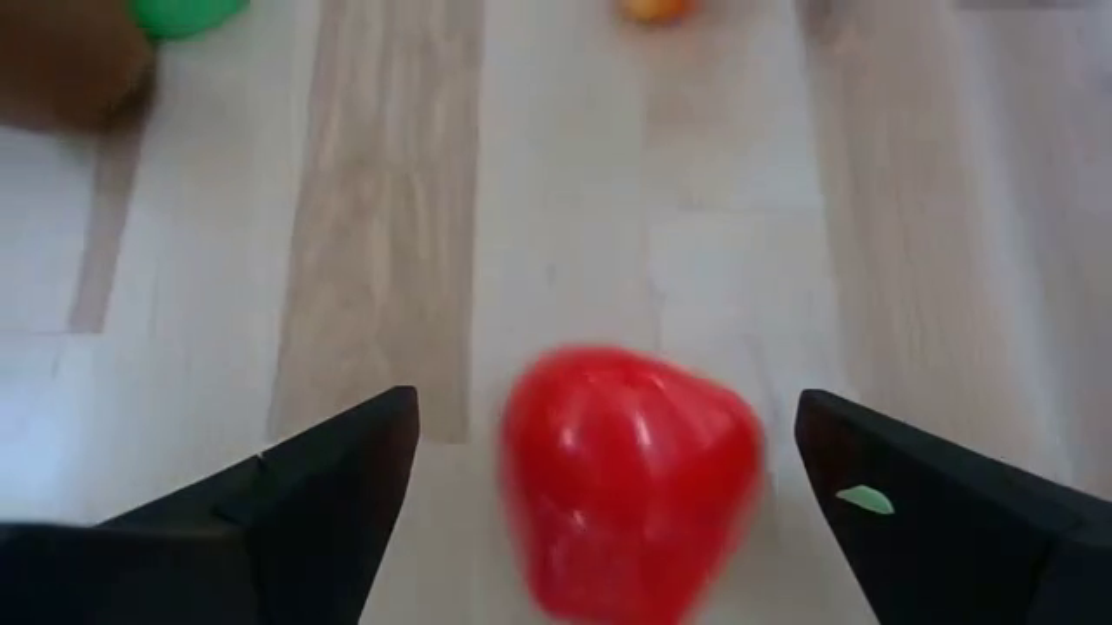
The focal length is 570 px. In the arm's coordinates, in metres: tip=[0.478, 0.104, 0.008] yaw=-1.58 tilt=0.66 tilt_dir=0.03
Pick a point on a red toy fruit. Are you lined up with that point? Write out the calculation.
Red toy fruit: pixel (629, 478)
Going straight down, the gripper lands at: (610, 412)
Error right in the image ~ 0.003 m
Error up in the image ~ -0.013 m
Image right, in the arm's axes = (cos(yaw), sin(yaw)) = (cos(-1.58), sin(-1.58)) = (-0.009, -1.000)
Image up, in the arm's axes = (-sin(yaw), cos(yaw)) = (1.000, -0.009)
Move = error right * image right + error up * image up = 0.003 * (-0.009, -1.000) + (-0.013) * (1.000, -0.009) = (-0.013, -0.003) m
Target = tip + move = (0.478, 0.104) + (-0.013, -0.003) = (0.465, 0.101) m
Length of the move = sqrt((-0.013)**2 + (-0.003)**2) = 0.013 m
Lined up (within 0.02 m)? 0.013 < 0.02, so yes
